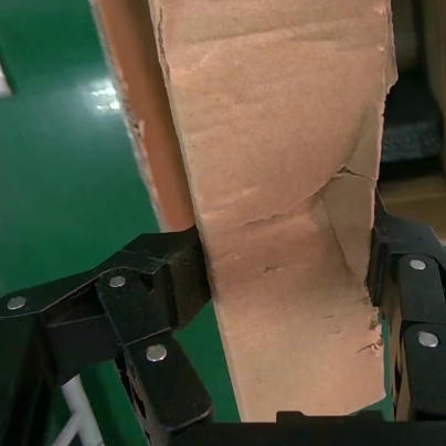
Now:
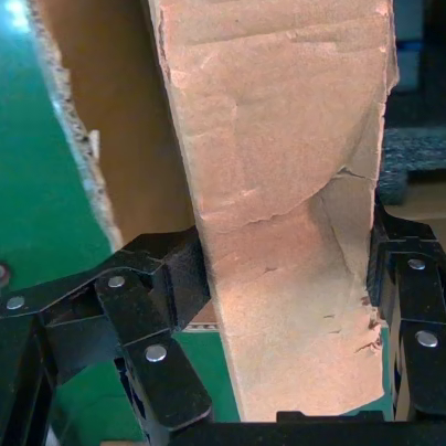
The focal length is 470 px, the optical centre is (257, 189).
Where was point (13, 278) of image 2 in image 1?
hidden
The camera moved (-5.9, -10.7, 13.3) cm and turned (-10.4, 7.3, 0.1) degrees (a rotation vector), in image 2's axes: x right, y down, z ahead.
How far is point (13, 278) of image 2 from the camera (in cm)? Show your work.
In image 1: hidden, so can't triangulate
Depth ≈ 95.9 cm
